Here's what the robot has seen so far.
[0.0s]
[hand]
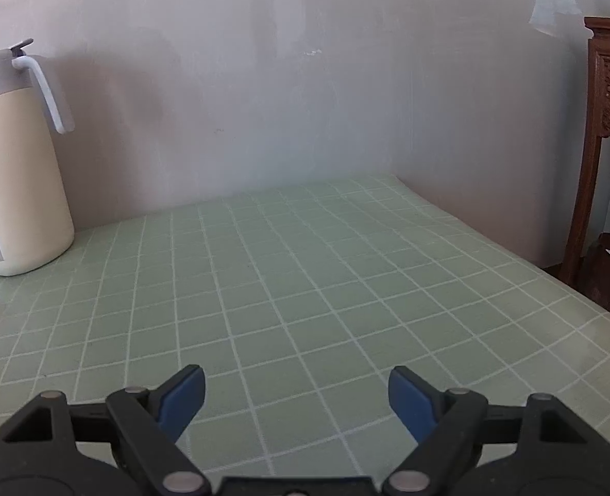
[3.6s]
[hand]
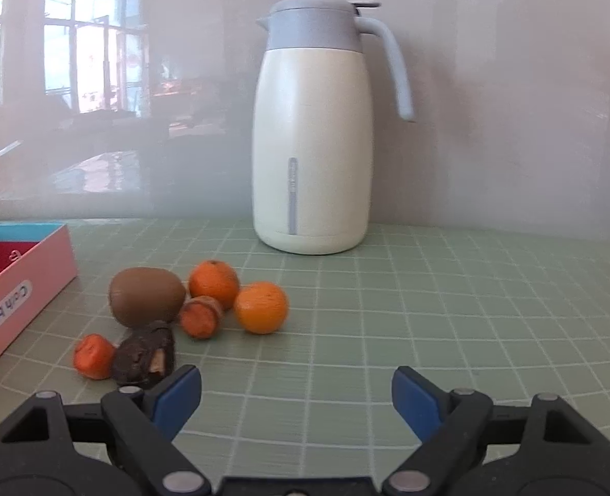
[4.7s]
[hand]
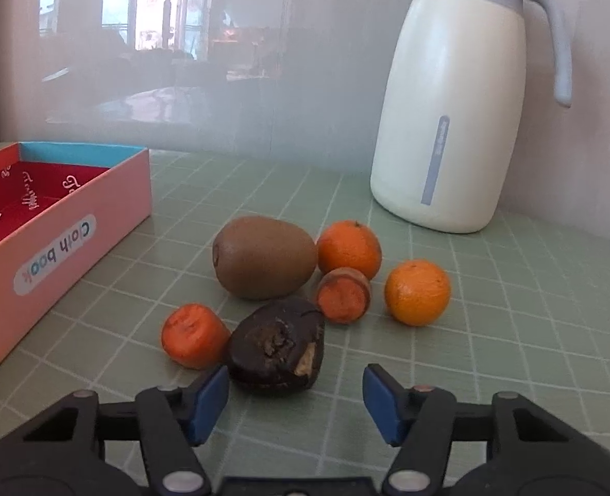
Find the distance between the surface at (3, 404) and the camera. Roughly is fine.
132 mm
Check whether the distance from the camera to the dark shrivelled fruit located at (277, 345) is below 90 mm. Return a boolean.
false
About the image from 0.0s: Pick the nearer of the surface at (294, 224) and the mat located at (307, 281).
the mat located at (307, 281)
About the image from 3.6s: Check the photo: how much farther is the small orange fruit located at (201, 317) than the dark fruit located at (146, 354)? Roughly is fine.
48 mm
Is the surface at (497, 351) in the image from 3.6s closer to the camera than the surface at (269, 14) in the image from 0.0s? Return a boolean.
true
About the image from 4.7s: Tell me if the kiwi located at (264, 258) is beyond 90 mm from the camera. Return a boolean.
true
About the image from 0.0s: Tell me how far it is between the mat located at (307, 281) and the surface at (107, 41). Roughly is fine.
420 mm
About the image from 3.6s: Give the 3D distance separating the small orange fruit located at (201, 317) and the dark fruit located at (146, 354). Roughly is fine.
56 mm
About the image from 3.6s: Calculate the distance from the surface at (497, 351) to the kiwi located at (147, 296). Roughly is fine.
267 mm
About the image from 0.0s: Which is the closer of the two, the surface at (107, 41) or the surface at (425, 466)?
the surface at (425, 466)
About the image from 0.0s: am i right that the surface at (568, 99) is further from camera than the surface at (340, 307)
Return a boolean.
true
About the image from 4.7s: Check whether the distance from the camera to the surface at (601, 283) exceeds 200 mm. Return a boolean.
true
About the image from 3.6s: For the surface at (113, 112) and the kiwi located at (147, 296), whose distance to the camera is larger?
the surface at (113, 112)
